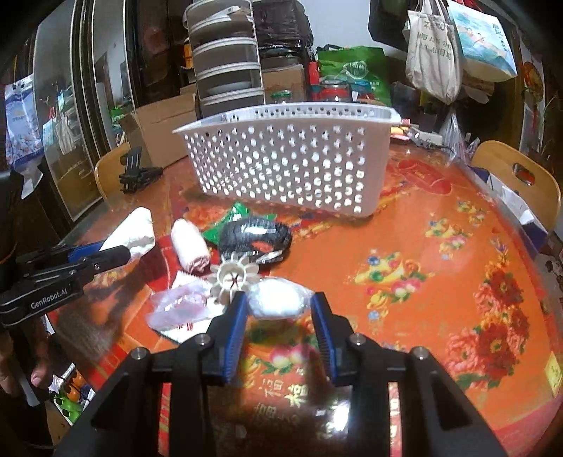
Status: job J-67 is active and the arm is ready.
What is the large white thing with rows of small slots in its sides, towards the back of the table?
A plastic basket
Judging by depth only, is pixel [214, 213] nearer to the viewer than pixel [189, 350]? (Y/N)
N
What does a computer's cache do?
It keeps frequently used data close at hand so that it can be fetched faster.
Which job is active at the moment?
Job J-67
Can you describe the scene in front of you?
I'm looking over a table with a glossy orange floral covering, where a small pile of mixed items sits between dark gripper fingers. A big white slotted container stands further back, with stacked clear tubs, cardboard boxes and hanging bags behind it. Another dark gripper reaches in from the left, holding something white.
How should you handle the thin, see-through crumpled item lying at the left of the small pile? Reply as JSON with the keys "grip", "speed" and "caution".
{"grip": "light pinch on a raised fold", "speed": "slow", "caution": "it may snag or drag neighbouring items along"}
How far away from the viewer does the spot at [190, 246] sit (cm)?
20.8
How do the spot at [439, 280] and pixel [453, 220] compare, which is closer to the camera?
spot at [439, 280]
